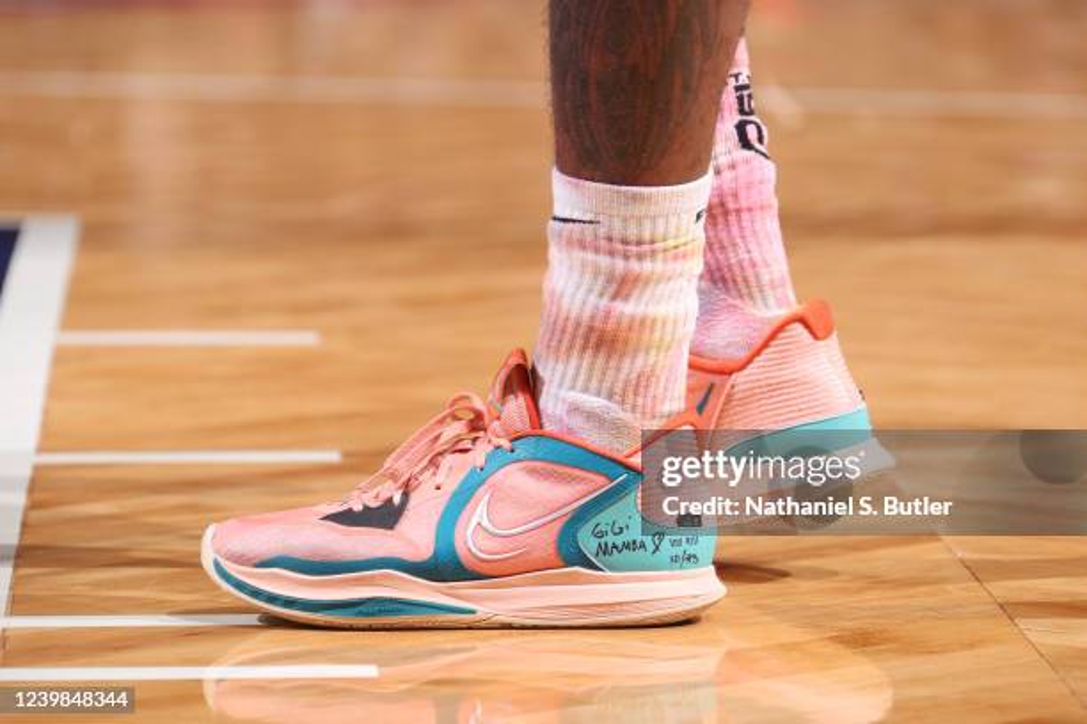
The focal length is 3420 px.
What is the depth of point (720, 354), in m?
2.21
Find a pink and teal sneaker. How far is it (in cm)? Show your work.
Position in the image: (473, 535)
Edge pixels: (203, 549), (711, 535)
Span in the image = √((711 − 203)² + (549 − 535)²) = 508 px
Actual span ≈ 30.1 cm
Depth = focal length × actual span / span in the image = 3420 × 30.1 / 508 = 202.6 cm
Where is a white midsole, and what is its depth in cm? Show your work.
Position in the image: (491, 588)
Edge pixels: (210, 574), (722, 595)
Span in the image = √((722 − 210)² + (595 − 574)²) = 512 px
Actual span ≈ 30.3 cm
Depth = focal length × actual span / span in the image = 3420 × 30.3 / 512 = 202.4 cm
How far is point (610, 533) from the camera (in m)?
2.02
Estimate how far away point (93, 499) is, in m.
2.34
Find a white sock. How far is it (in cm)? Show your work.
Position in the image: (617, 306)
Edge pixels: (599, 444), (634, 188)
Span in the image = √((634 − 599)² + (444 − 188)²) = 258 px
Actual span ≈ 15.3 cm
Depth = focal length × actual span / span in the image = 3420 × 15.3 / 258 = 202.8 cm
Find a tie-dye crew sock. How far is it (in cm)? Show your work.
Position in the image: (741, 233)
Edge pixels: (734, 357), (745, 45)
Span in the image = √((745 − 734)² + (357 − 45)²) = 312 px
Actual span ≈ 20.5 cm
Depth = focal length × actual span / span in the image = 3420 × 20.5 / 312 = 224.7 cm
